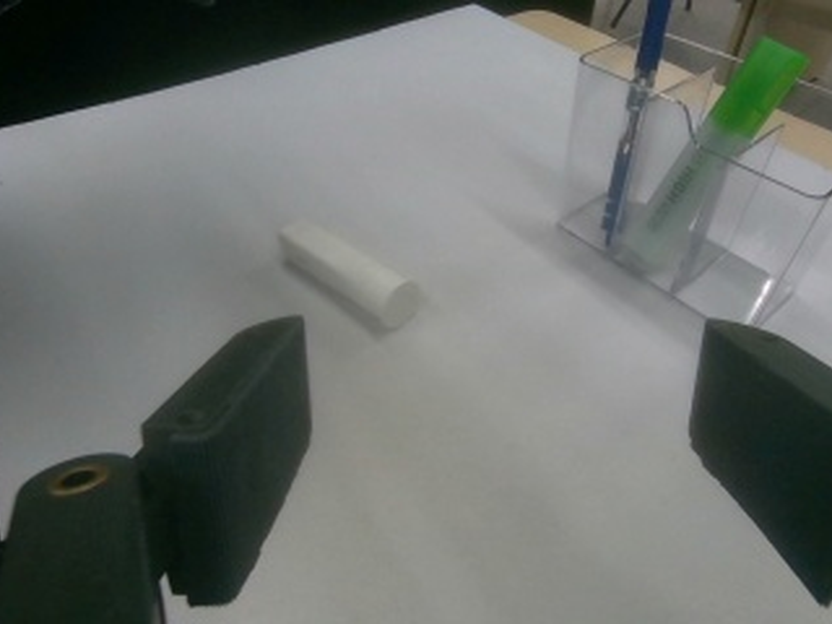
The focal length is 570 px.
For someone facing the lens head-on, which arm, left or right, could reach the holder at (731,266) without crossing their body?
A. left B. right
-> A. left
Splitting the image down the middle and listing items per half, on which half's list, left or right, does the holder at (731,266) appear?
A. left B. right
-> B. right
